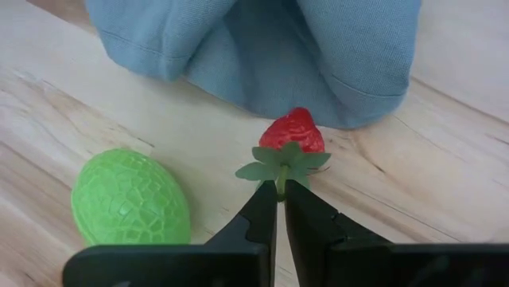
Q: If I want to set a napkin beside the small red strawberry at pixel (293, 129) on the side facing the bumpy green fruit at pixel (131, 200), which side of the small red strawberry at pixel (293, 129) is that in the image, left or right?
(A) left (B) right
A: (A) left
Q: If the image is read out row by row starting from the top, is the small red strawberry at pixel (293, 129) reached before the bumpy green fruit at pixel (131, 200)?
(A) no (B) yes
A: (B) yes
Q: Which should a helper touch first if told to work through the objects from right to left in this photo, the bumpy green fruit at pixel (131, 200) or the small red strawberry at pixel (293, 129)?
(A) the bumpy green fruit (B) the small red strawberry
A: (B) the small red strawberry
